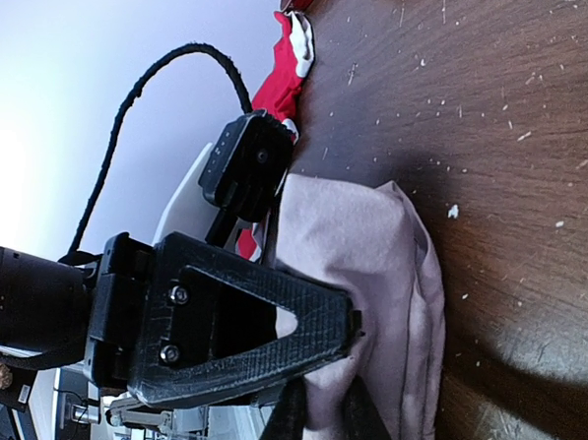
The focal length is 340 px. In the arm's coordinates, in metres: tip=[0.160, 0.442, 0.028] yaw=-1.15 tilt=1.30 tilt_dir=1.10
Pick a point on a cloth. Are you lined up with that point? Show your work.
Cloth: pixel (356, 238)
Spot straight below the gripper: (325, 391)
Error right in the image ≈ 0.021 m
Error up in the image ≈ 0.043 m
Image right, in the arm's axes = (cos(yaw), sin(yaw)) = (cos(-1.15), sin(-1.15)) = (0.408, -0.913)
Image up, in the arm's axes = (-sin(yaw), cos(yaw)) = (0.913, 0.408)
Move = error right × image right + error up × image up = 0.021 × (0.408, -0.913) + 0.043 × (0.913, 0.408) = (0.048, -0.002) m
New position = tip + move = (0.160, 0.442) + (0.048, -0.002) = (0.208, 0.440) m
Length of the move = √(0.048² + (-0.002)²) = 0.048 m
Lined up (within 0.02 m)? 0.048 ≥ 0.02, so no
